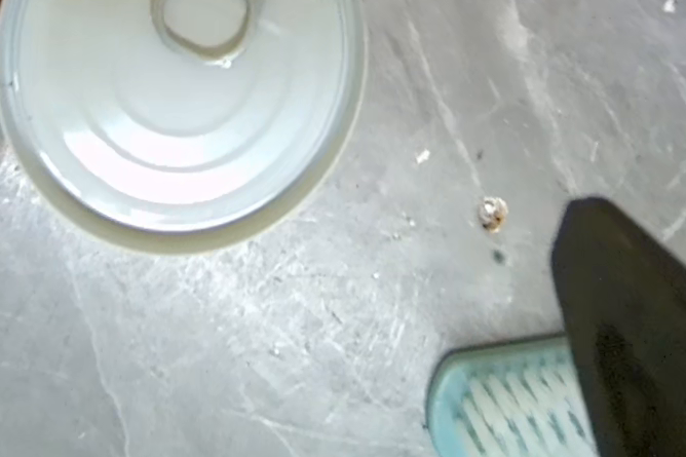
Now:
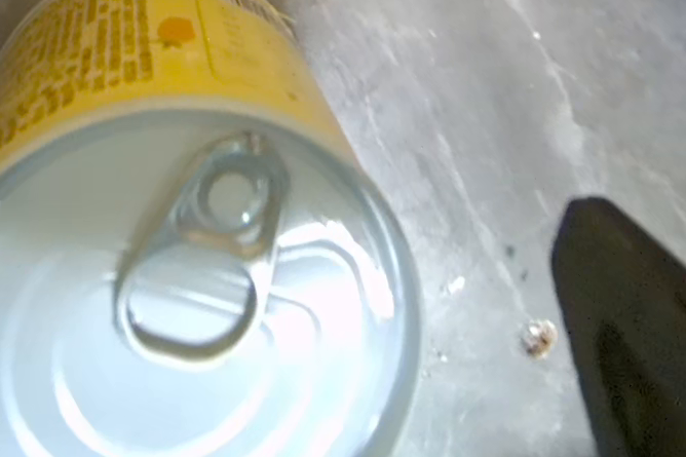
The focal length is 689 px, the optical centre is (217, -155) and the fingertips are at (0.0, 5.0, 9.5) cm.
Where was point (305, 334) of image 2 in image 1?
[280, 57]
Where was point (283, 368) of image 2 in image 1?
[263, 80]
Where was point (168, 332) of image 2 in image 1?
[188, 36]
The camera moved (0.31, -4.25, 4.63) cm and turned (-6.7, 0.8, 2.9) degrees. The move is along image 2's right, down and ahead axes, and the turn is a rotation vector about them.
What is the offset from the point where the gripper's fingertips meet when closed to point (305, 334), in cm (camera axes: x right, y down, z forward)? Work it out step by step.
Same point in image 1: (280, 57)
Lens distortion: small
Corrected for the turn = (280, 57) rotated by (6.7, -0.8, -2.9) degrees = (277, -32)
Parallax in y = -32 − 334 = -366 px
Pixels from centre = -32 − (-155) = 123 px
Depth = (focal length × move down − pixels from centre × move ahead) ÷ parallax = (689 × (-4.25) − 123 × 4.63) ÷ (-366) = (-2928.25 − 569.49) ÷ (-366) = -3497.74 ÷ (-366) = 9.6 cm
Right of the camera ≈ 1.2 cm
Down from the camera ≈ 6.4 cm
From the fingertips = (right, down, depth) − fingertips = (1.2, 6.4, 9.6) − (0.0, 5.0, 9.5) = (1.2, 1.4, 0.1) cm
Between the fingers? maybe
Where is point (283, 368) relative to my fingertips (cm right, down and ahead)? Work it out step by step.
Same point in image 1: (263, 80)
Lens distortion: small
Corrected for the turn = (263, 80) rotated by (6.7, -0.8, -2.9) degrees = (261, -9)
Parallax in y = -9 − 368 = -377 px
Pixels from centre = -9 − (-155) = 146 px
Depth = (focal length × move down − pixels from centre × move ahead) ÷ parallax = (689 × (-4.25) − 146 × 4.63) ÷ (-377) = (-2928.25 − 675.98) ÷ (-377) = -3604.23 ÷ (-377) = 9.6 cm
Right of the camera ≈ 0.9 cm
Down from the camera ≈ 6.8 cm
From the fingertips = (right, down, depth) − fingertips = (0.9, 6.8, 9.6) − (0.0, 5.0, 9.5) = (0.9, 1.8, 0.1) cm
Between the fingers? maybe
